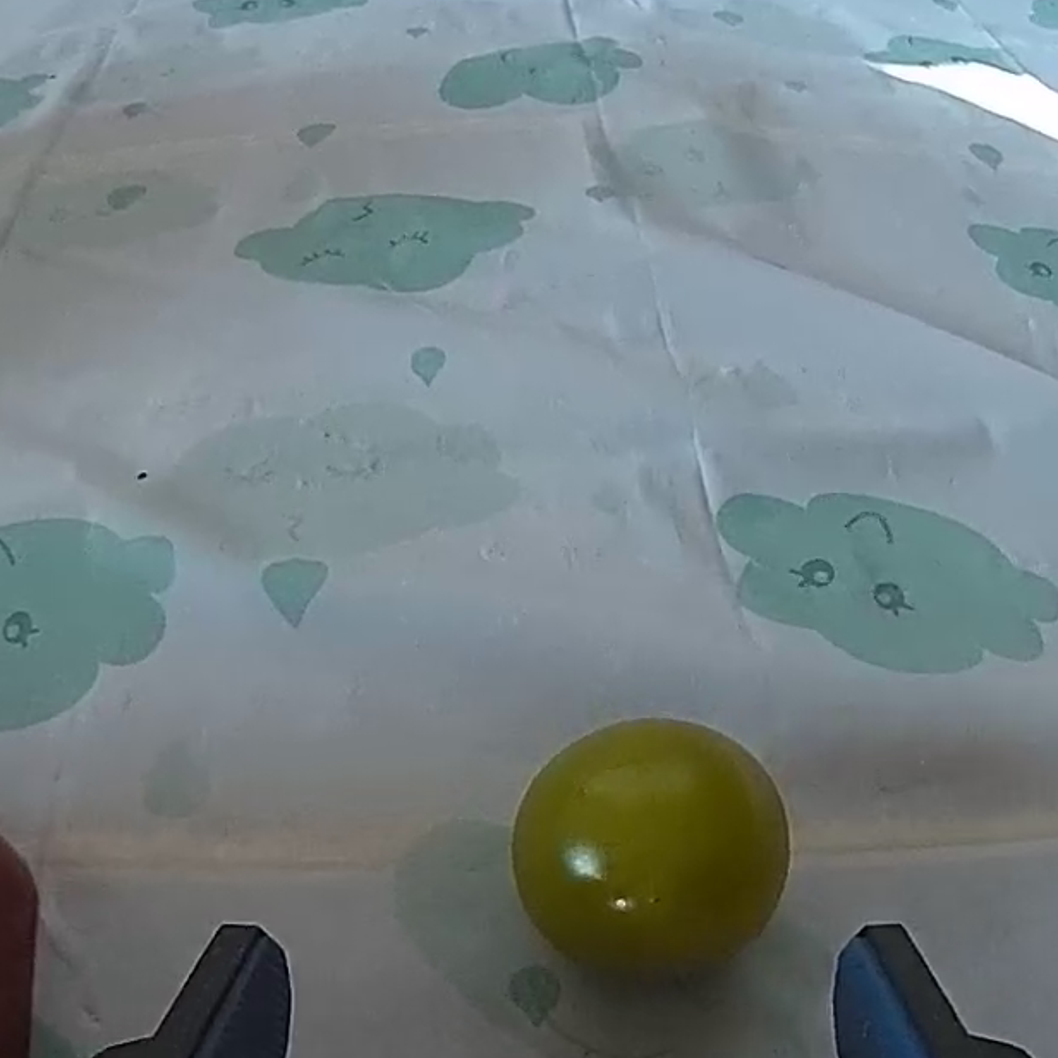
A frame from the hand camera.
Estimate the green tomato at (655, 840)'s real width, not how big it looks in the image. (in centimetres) 3.6 centimetres.
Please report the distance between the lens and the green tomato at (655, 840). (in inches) 5.1 inches.
